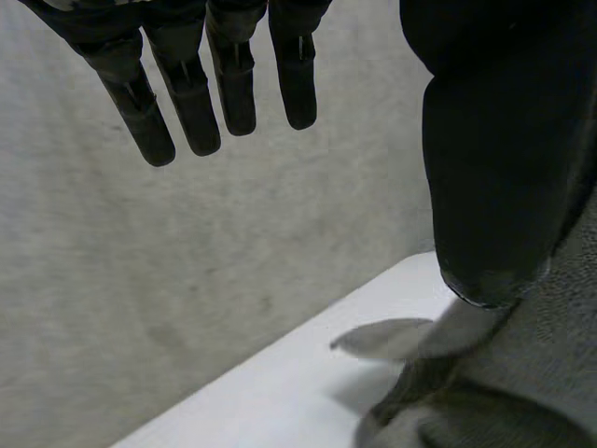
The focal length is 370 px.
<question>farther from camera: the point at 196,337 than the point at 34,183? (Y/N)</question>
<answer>Y</answer>
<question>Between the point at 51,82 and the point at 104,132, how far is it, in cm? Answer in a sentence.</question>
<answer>Between the point at 104,132 and the point at 51,82, the distance is 9.0 centimetres.</answer>
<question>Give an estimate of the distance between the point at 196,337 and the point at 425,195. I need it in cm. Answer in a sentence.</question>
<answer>Between the point at 196,337 and the point at 425,195, the distance is 71.4 centimetres.</answer>
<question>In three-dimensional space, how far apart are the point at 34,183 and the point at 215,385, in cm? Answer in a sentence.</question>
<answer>A straight line from the point at 34,183 to the point at 215,385 would be 39.1 centimetres long.</answer>
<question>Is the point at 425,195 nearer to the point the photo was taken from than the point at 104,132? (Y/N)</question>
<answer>N</answer>
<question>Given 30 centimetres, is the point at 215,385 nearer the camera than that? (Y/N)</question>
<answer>N</answer>
